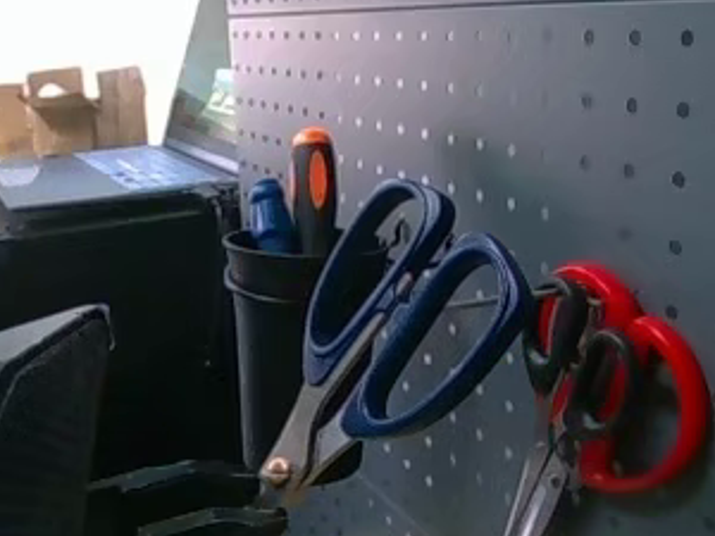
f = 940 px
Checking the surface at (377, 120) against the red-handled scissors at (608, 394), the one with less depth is the red-handled scissors at (608, 394).
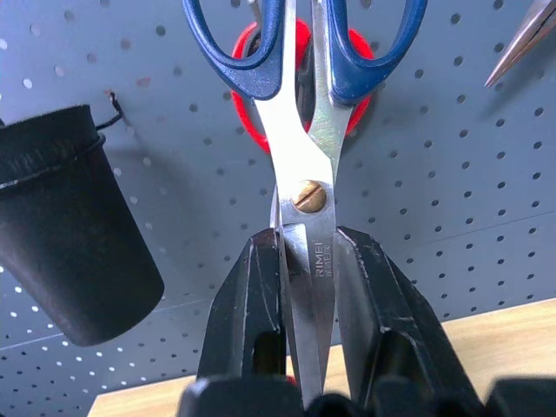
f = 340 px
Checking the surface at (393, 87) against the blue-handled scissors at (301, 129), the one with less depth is the blue-handled scissors at (301, 129).
